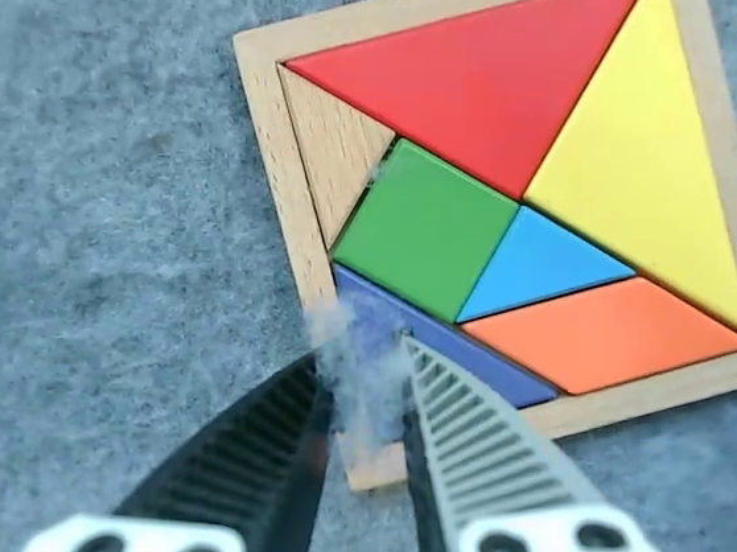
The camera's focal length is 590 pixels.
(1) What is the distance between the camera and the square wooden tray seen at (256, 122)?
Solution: 5.9 inches
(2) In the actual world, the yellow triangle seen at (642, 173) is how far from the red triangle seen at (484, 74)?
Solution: 1.9 inches
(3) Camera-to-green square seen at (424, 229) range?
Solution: 5.9 inches
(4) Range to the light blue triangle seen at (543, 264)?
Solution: 5.9 inches
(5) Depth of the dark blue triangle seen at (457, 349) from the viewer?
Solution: 6.0 inches
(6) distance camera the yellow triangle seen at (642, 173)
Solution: 5.9 inches
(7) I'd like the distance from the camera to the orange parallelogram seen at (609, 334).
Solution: 5.9 inches
